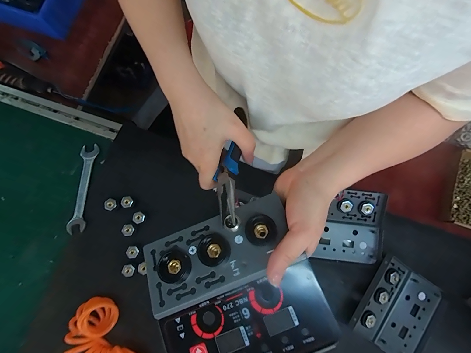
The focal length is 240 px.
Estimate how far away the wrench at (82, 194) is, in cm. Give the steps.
Edges: (94, 143), (78, 231)
True size parallel to the image plane ≈ 19.6 cm
Size in the image = √((94 - 78)² + (231 - 143)²) = 89 px
Depth = focal length · true size / size in the image = 240 · 19.6 / 89 = 52.9 cm
